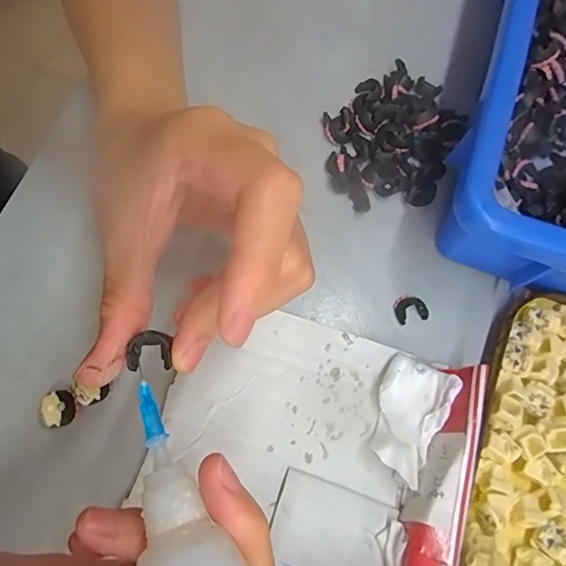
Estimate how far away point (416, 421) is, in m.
0.20
